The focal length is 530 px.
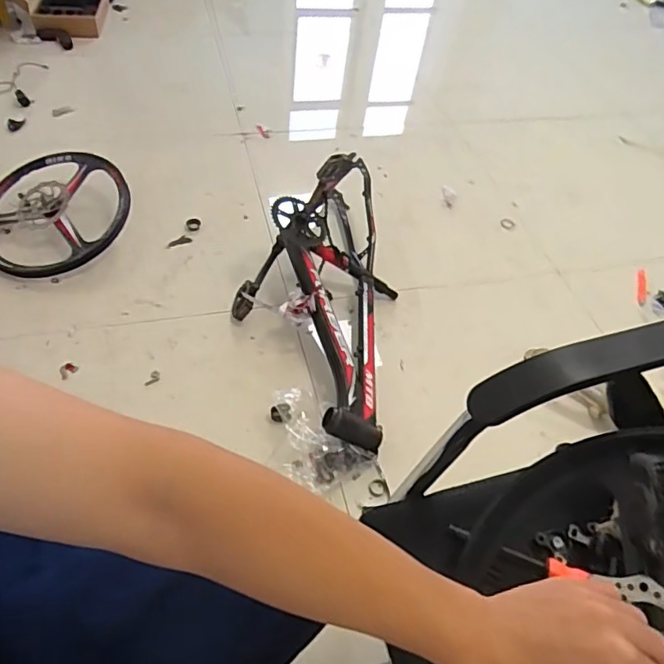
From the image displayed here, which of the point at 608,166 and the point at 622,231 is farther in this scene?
the point at 608,166

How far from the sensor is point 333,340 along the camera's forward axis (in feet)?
4.00

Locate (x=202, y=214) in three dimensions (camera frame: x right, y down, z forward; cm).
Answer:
(-39.2, -35.8, 157.3)

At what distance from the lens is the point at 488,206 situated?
1.77 m

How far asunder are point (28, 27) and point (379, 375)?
197.3cm

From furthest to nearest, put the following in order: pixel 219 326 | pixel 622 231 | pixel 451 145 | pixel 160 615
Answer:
1. pixel 451 145
2. pixel 622 231
3. pixel 219 326
4. pixel 160 615

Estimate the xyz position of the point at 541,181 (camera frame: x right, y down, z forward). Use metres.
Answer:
(0.699, -0.511, 1.805)

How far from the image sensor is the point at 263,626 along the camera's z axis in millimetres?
489

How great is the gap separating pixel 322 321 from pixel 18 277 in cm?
78.9

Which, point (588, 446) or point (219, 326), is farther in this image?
point (219, 326)

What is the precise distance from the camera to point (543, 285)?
4.993ft

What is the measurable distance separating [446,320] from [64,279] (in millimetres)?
1004

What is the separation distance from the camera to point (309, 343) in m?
1.31

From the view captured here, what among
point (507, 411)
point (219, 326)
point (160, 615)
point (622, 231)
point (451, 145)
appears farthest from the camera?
point (451, 145)

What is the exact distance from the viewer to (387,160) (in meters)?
1.86

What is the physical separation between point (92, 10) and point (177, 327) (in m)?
1.55

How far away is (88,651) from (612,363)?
53.2 cm

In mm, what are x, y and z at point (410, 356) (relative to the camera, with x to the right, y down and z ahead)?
(196, 57, 1359)

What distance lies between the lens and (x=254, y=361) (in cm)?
125.7

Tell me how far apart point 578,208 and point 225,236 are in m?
1.13

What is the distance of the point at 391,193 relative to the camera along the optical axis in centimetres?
175.9

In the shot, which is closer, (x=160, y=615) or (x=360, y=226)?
(x=160, y=615)

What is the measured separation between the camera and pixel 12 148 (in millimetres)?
1641
